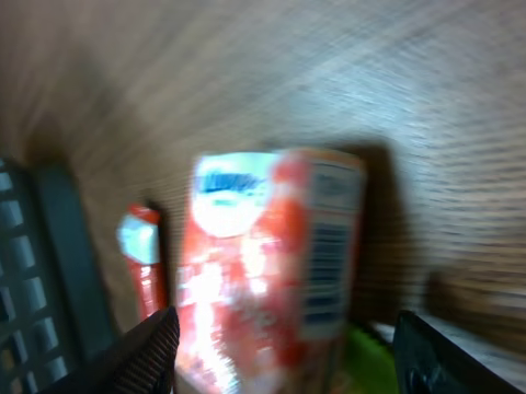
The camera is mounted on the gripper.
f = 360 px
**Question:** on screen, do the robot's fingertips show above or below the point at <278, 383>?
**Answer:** Above.

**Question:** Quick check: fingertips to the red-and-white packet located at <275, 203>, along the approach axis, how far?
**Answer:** Roughly 9 mm.

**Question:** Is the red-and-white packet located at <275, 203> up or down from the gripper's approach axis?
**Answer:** Up.

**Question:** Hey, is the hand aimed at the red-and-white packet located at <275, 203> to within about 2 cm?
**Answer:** No.

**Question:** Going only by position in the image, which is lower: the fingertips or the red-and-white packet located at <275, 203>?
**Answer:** The fingertips.

